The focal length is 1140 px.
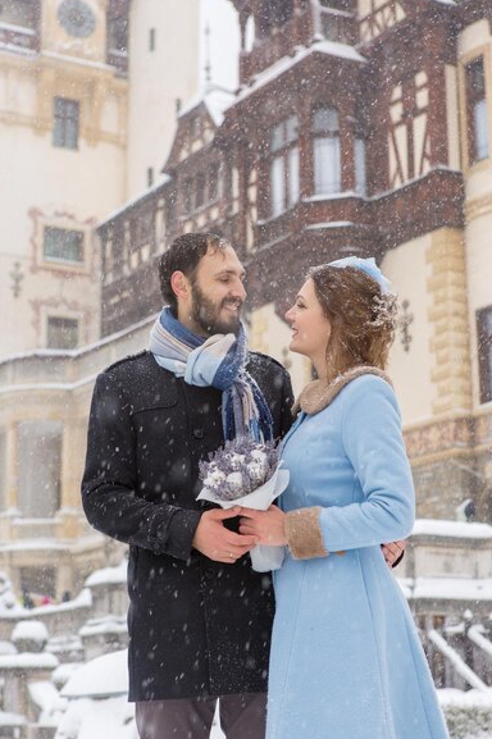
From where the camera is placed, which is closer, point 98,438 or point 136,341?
point 98,438

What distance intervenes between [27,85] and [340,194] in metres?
15.8

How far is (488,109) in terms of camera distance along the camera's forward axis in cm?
1893

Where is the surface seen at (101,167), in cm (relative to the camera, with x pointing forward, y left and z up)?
(3398, 431, 605)

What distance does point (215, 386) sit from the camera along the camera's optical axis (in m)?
3.23

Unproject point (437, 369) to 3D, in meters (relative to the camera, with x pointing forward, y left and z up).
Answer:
(18.74, -3.16, 0.00)

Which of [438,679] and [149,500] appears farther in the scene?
[438,679]

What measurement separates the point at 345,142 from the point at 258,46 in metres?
3.94

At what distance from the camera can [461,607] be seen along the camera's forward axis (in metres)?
10.7

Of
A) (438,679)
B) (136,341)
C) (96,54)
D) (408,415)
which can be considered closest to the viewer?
(438,679)

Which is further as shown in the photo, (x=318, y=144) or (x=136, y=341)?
(x=136, y=341)

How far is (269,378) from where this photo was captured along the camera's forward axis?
3.44 metres

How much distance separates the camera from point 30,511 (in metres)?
28.6

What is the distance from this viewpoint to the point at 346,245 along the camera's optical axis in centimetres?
2019

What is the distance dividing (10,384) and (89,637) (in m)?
16.3

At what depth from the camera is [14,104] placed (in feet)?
108

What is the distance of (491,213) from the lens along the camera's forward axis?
61.7 ft

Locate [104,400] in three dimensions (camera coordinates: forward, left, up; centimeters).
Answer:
(326, 41, -9)

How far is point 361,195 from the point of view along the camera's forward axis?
807 inches

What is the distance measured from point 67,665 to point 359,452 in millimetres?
11946

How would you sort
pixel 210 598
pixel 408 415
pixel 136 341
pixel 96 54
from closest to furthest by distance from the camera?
pixel 210 598 < pixel 408 415 < pixel 136 341 < pixel 96 54

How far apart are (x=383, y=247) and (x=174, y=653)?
17673 mm

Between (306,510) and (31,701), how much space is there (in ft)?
37.2
